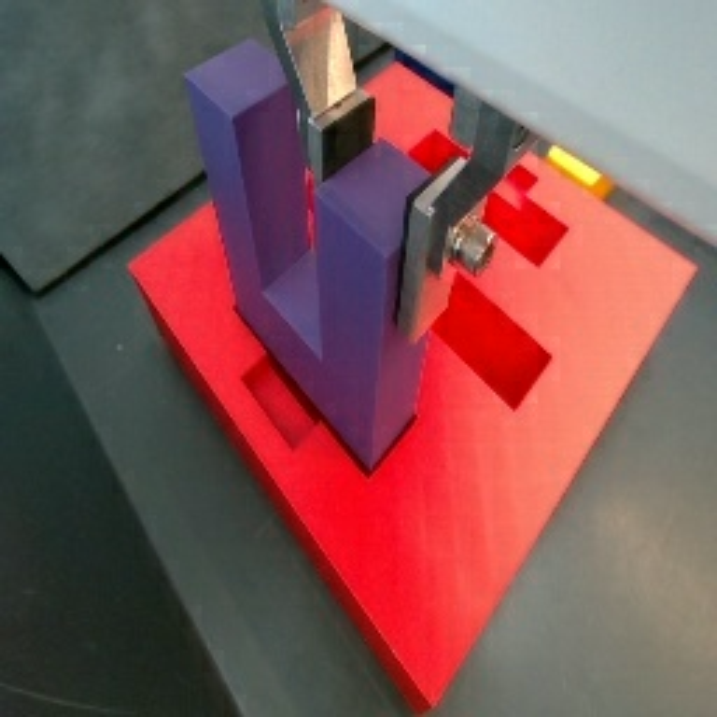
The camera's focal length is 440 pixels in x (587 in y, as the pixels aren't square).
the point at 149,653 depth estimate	17.9 centimeters.
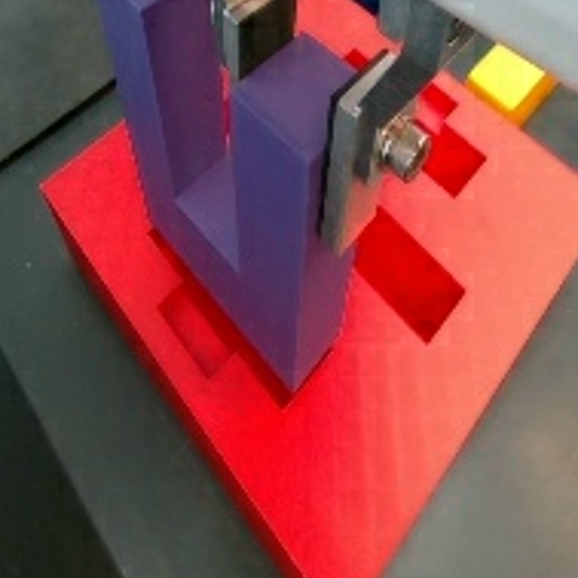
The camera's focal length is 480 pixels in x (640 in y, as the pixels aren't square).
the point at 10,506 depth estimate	19.7 centimeters.
